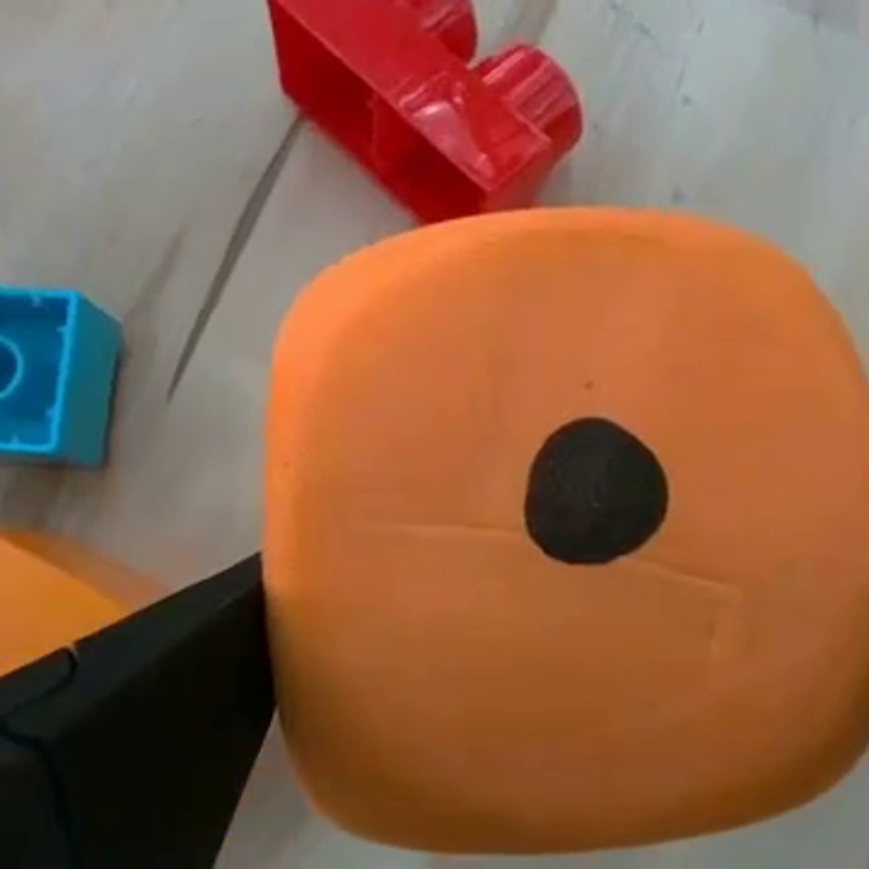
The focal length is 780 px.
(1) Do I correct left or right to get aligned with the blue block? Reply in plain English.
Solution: Looks like left.
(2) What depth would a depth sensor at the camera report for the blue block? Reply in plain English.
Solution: Somewhere near 14.6 centimetres.
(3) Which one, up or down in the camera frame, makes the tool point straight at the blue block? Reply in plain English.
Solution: Up.
